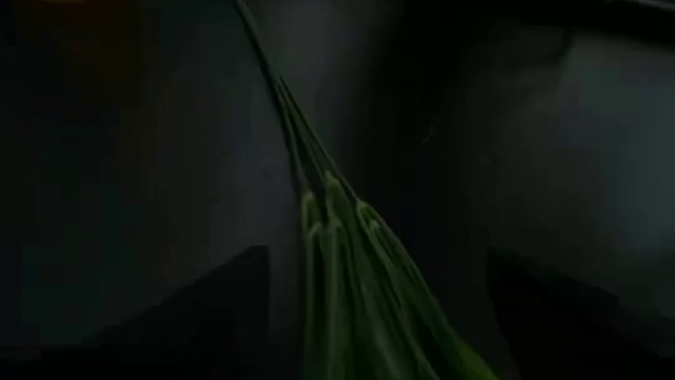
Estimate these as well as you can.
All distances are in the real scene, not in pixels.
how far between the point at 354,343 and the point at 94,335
0.090 m
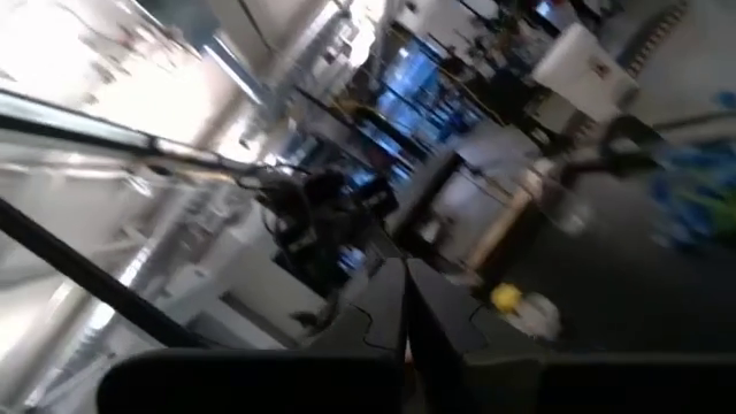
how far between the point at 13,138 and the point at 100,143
0.424 m
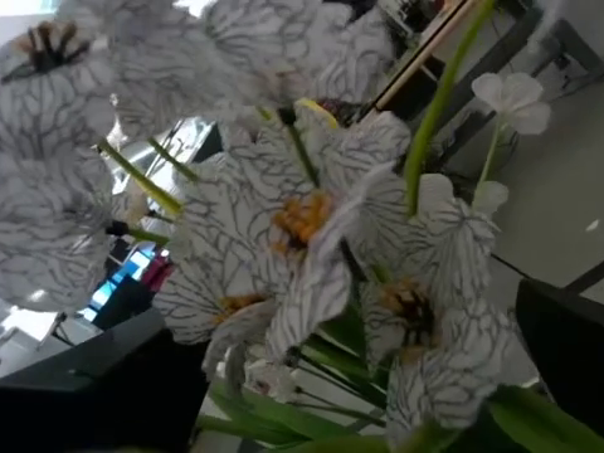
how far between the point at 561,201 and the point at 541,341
2.053 m
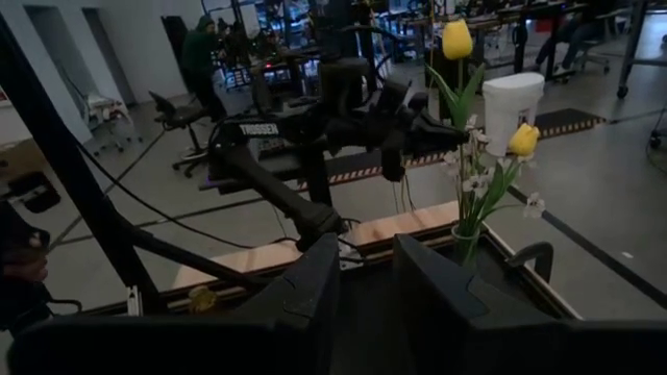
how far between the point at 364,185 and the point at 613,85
3.416 m
